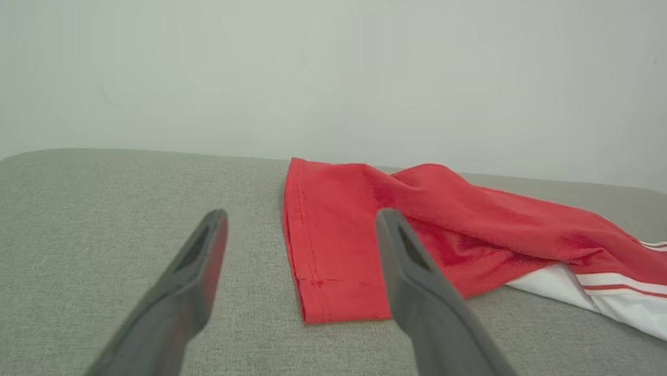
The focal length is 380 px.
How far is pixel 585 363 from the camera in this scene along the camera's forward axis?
0.908 feet

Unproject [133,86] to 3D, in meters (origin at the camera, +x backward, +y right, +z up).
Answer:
(-0.562, -0.313, 0.159)

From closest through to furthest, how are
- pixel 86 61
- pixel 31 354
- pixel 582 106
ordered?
pixel 31 354, pixel 86 61, pixel 582 106

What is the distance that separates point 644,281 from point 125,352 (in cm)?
39.6

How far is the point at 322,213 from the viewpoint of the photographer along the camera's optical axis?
0.334 m

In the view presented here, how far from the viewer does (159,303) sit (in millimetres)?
73

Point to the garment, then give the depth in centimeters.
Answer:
(468, 239), 32.0 centimeters

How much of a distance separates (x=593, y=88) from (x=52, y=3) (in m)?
0.899

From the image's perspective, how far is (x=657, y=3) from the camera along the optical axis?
660 millimetres

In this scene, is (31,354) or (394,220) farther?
(31,354)

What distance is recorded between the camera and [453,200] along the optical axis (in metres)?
0.329

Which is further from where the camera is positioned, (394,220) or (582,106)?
(582,106)

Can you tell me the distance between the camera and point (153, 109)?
58.4 cm

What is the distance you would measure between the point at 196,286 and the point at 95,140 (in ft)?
2.081

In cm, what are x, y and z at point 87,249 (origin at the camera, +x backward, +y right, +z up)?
(-27.8, -19.2, -4.8)

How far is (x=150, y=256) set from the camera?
0.280 metres

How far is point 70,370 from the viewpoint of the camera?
7.90 inches

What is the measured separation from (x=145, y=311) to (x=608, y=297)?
1.157 feet
